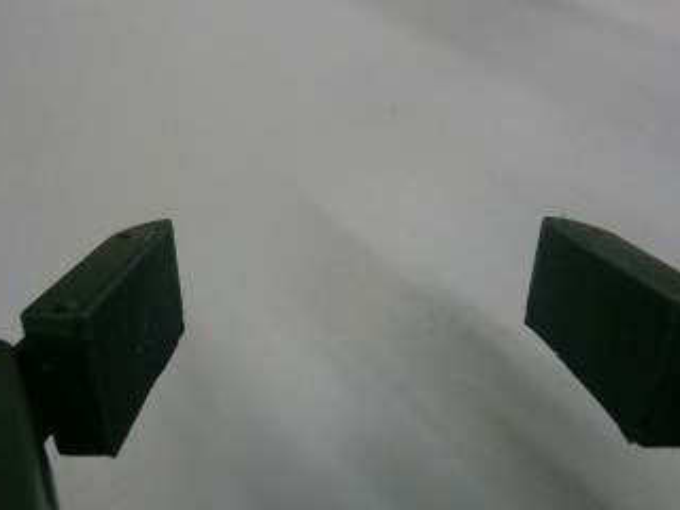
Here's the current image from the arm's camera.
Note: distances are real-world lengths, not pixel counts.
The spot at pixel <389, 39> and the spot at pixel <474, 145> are 6 cm apart.
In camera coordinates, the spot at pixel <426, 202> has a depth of 15 cm.
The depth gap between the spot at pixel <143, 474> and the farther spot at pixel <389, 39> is 5 cm.
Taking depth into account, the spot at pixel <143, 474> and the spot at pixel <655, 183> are 17 cm apart.
